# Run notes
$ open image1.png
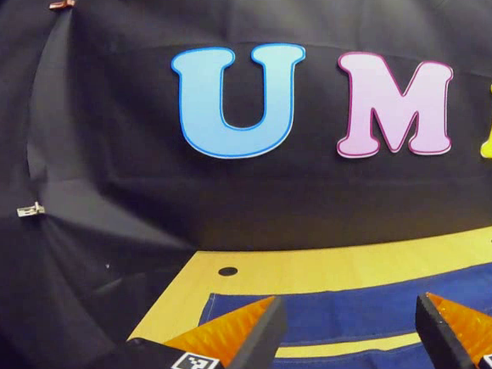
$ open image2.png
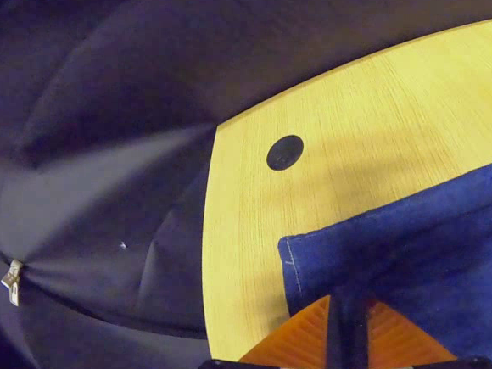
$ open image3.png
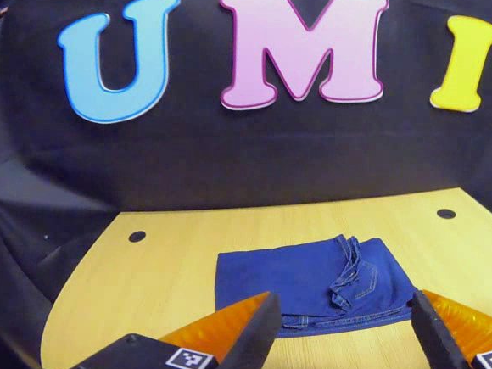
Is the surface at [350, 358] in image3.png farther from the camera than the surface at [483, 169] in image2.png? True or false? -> true
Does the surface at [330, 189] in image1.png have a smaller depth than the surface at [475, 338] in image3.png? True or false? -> false
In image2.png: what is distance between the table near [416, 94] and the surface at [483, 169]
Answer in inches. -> about 5.1 inches
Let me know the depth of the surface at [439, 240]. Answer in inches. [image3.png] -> about 18.9 inches
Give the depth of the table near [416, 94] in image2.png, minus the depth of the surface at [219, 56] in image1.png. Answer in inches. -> -15.5 inches
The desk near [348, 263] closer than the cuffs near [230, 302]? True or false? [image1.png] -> false
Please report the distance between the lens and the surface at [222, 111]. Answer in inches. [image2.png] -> about 15.5 inches
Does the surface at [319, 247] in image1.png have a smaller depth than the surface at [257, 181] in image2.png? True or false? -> false
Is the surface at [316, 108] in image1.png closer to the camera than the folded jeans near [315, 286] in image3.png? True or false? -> false
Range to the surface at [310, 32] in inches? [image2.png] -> about 10.3 inches
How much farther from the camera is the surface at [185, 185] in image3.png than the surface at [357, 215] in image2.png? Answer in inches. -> 18.6 inches
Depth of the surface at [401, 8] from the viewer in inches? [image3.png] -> about 15.5 inches
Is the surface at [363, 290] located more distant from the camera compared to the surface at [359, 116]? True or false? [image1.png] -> false
